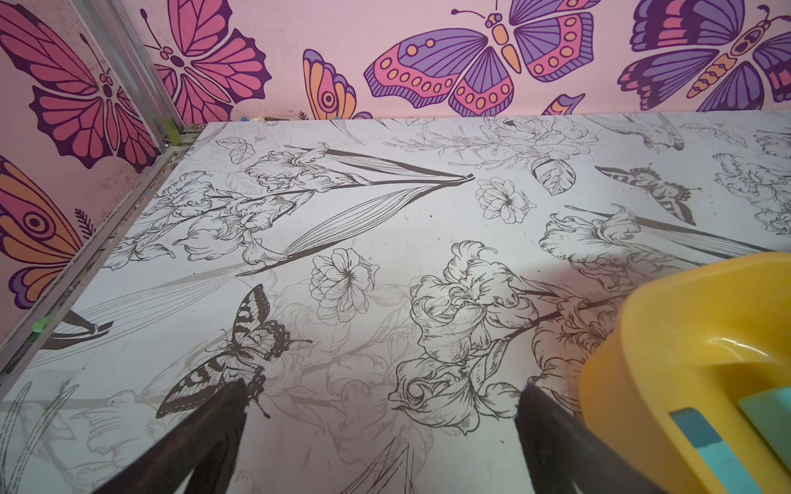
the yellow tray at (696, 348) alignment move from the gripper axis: 20.0 centimeters to the right / 5.0 centimeters down
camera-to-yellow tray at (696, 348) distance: 17.9 centimeters
